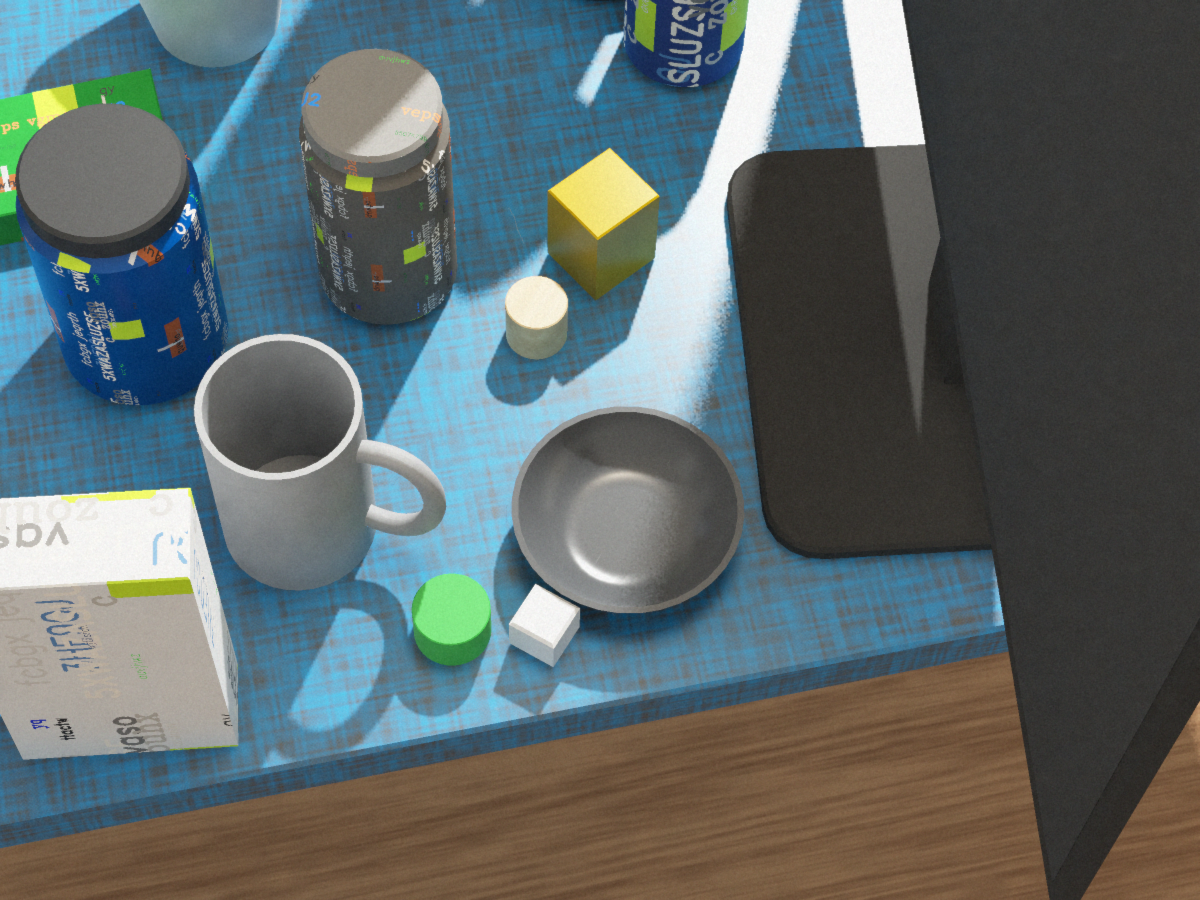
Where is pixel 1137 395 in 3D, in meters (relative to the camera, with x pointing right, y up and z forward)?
(0.170, 0.017, 0.784)

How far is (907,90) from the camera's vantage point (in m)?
1.244

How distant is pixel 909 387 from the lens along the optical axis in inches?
45.26

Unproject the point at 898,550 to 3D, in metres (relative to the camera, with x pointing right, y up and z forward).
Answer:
(0.134, -0.045, 1.113)

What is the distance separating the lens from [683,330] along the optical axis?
1174 mm

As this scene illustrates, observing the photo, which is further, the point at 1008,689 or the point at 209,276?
the point at 1008,689

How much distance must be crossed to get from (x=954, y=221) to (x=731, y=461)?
0.160 meters

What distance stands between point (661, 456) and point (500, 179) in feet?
0.580

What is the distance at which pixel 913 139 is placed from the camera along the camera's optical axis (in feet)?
4.033

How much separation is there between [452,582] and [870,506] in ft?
0.634

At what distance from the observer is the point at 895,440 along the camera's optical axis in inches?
44.72

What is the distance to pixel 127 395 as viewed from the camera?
3.719 feet

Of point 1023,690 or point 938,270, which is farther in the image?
point 938,270

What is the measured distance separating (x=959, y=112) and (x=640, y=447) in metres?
0.215

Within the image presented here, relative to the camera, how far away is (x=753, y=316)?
1166 millimetres

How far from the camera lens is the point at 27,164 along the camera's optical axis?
1.044 m

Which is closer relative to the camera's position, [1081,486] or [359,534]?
[1081,486]
